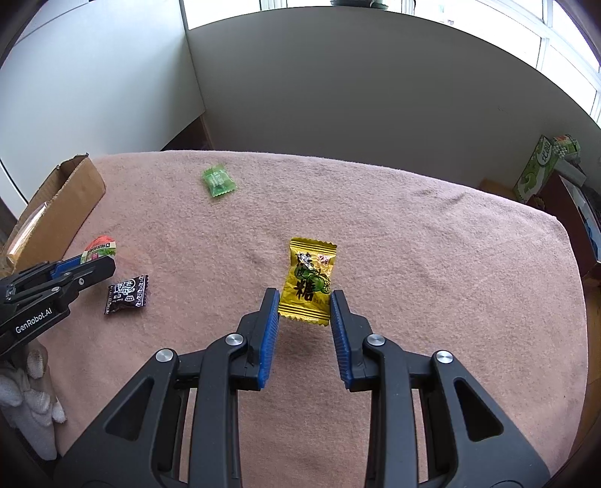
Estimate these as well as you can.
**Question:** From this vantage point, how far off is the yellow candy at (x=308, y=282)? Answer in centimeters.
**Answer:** Approximately 12 centimeters.

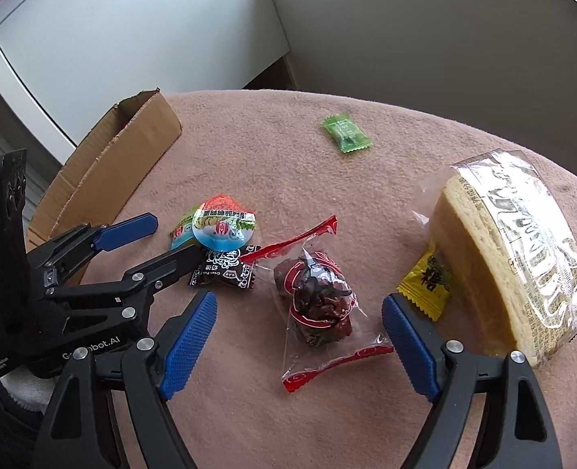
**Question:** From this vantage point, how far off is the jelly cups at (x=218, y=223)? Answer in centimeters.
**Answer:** Approximately 16 centimeters.

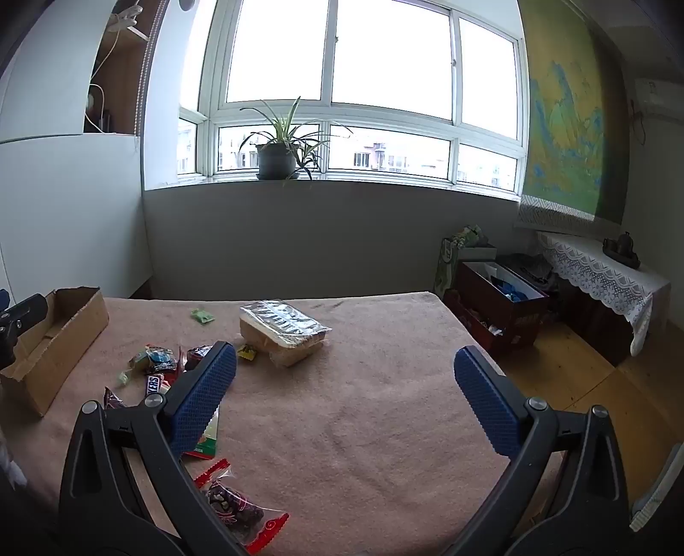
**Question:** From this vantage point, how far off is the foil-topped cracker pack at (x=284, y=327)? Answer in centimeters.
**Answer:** Approximately 33 centimeters.

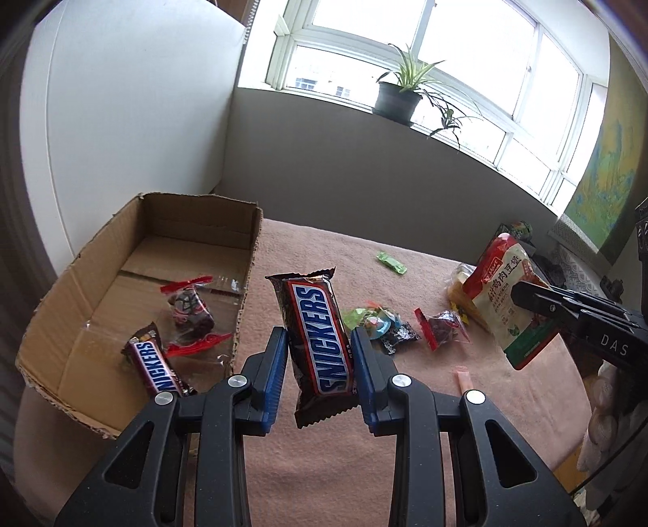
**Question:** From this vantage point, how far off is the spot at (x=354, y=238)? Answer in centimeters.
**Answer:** Approximately 40 centimeters.

